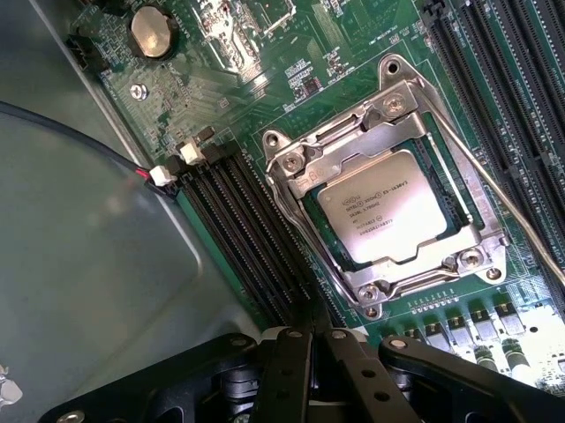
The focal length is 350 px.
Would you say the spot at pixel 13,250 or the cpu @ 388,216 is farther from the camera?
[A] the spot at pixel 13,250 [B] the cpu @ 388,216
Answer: B
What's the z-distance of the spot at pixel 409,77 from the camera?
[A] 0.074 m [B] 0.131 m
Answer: B
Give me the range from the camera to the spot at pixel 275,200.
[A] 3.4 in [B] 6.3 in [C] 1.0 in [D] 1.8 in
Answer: B
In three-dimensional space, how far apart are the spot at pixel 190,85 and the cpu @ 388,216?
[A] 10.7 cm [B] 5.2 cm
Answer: A
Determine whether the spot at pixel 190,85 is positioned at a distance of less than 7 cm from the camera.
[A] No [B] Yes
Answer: A
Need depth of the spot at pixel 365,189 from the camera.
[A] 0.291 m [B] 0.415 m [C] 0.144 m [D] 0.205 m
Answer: C
